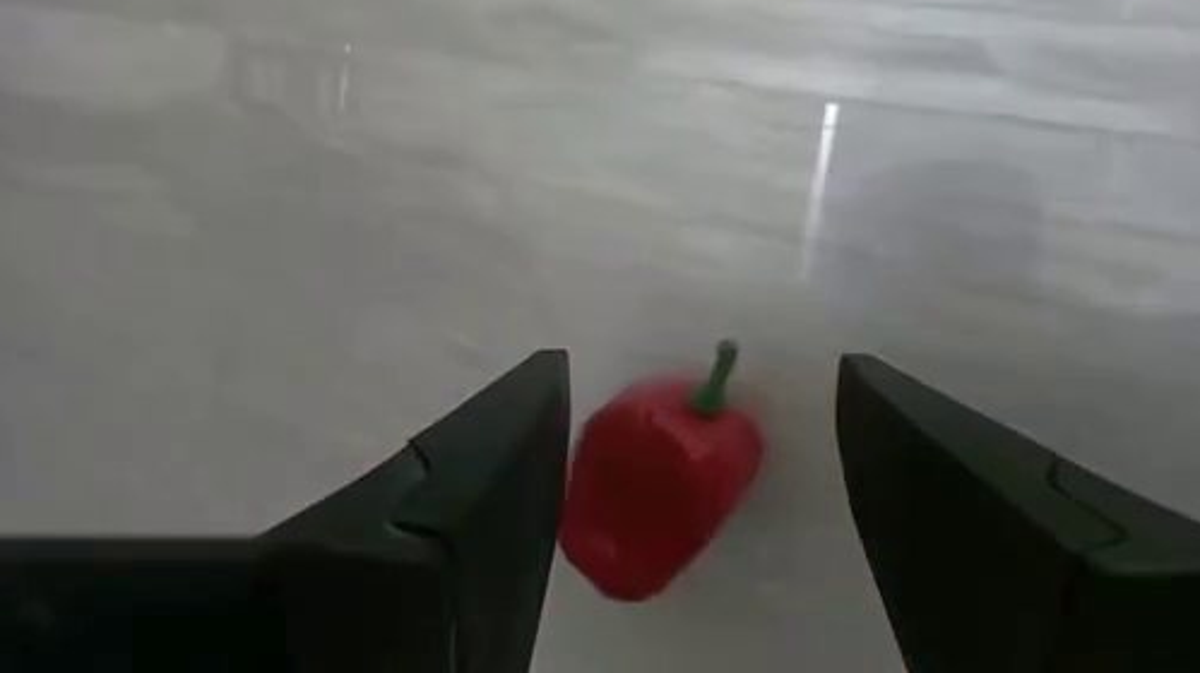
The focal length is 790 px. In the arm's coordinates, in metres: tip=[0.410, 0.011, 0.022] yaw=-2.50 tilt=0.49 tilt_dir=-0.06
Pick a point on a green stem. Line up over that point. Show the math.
Green stem: at (710, 400)
Going straight down, the gripper lands at: (758, 344)
Gap right in the picture ~ -0.004 m
Gap up in the picture ~ -0.007 m
Picture right, in the arm's axes = (cos(yaw), sin(yaw)) = (cos(-2.50), sin(-2.50)) = (-0.801, -0.598)
Picture up, in the arm's axes = (-sin(yaw), cos(yaw)) = (0.598, -0.801)
Move = gap right * picture right + gap up * picture up = -0.004 * (-0.801, -0.598) + (-0.007) * (0.598, -0.801) = (-0.001, 0.008) m
Goal = tip + move = (0.410, 0.011) + (-0.001, 0.008) = (0.409, 0.019) m
Distance to move = sqrt((-0.001)**2 + 0.008**2) = 0.008 m
Lined up before moving (within 0.02 m)? 0.008 < 0.02, so yes
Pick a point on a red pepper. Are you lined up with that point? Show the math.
Red pepper: at (667, 457)
Going straight down, the gripper lands at: (758, 344)
Gap right in the picture ~ -0.008 m
Gap up in the picture ~ -0.014 m
Picture right, in the arm's axes = (cos(yaw), sin(yaw)) = (cos(-2.50), sin(-2.50)) = (-0.801, -0.598)
Picture up, in the arm's axes = (-sin(yaw), cos(yaw)) = (0.598, -0.801)
Move = gap right * picture right + gap up * picture up = -0.008 * (-0.801, -0.598) + (-0.014) * (0.598, -0.801) = (-0.002, 0.016) m
Goal = tip + move = (0.410, 0.011) + (-0.002, 0.016) = (0.408, 0.027) m
Distance to move = sqrt((-0.002)**2 + 0.016**2) = 0.016 m
Lined up (within 0.02 m)? 0.016 < 0.02, so yes
